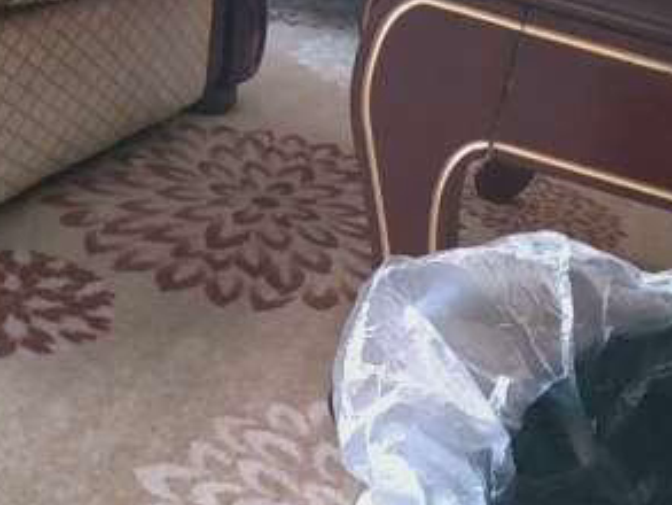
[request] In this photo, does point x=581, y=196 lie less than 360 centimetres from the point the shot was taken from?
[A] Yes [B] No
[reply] A
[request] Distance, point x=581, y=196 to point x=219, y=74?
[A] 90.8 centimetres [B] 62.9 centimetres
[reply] B
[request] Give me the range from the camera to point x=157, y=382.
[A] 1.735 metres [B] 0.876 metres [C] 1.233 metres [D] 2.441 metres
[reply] B
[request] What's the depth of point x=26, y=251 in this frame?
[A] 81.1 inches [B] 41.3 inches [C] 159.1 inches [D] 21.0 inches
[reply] B
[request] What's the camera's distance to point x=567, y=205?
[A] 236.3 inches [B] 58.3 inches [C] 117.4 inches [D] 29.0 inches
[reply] B
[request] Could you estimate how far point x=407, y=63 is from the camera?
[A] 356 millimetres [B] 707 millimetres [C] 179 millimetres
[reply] B
